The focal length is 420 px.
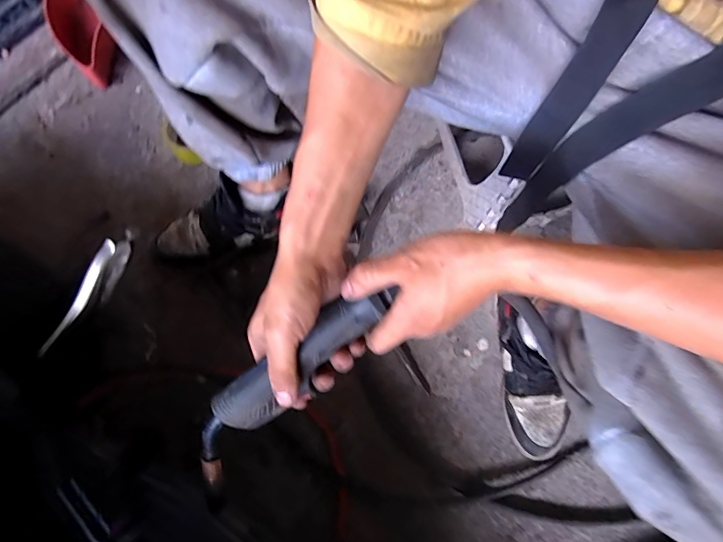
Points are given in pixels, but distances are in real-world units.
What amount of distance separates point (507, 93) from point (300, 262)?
0.774ft

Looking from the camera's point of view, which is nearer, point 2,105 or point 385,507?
point 385,507

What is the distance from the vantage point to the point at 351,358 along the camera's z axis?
336mm

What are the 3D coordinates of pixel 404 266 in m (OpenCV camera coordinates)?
(0.030, -0.002, 0.302)

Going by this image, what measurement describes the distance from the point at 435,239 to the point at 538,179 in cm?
19.2

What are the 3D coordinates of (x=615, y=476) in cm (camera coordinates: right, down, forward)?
(19.6, 16.0, 31.7)

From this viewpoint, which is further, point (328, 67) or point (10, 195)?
point (10, 195)

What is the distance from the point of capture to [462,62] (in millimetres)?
373

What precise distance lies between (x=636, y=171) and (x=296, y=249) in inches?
10.45

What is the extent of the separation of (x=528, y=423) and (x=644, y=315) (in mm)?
409

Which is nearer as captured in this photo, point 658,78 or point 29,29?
point 658,78

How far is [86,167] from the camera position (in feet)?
2.508

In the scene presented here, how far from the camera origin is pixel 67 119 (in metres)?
0.800

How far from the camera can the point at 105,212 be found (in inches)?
28.79

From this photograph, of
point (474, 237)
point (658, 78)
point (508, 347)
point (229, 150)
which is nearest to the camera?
point (474, 237)

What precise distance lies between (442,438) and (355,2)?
0.561 m

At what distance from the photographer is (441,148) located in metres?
0.772

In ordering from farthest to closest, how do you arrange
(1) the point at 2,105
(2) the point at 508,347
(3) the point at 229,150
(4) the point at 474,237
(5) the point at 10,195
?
(1) the point at 2,105
(5) the point at 10,195
(2) the point at 508,347
(3) the point at 229,150
(4) the point at 474,237

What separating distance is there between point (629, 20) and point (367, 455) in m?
0.569

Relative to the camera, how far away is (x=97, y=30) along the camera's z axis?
2.445 ft

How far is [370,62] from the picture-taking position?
0.989 ft

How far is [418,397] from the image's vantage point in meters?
0.644

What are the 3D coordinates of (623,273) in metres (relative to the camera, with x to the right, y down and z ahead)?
(0.151, 0.003, 0.247)
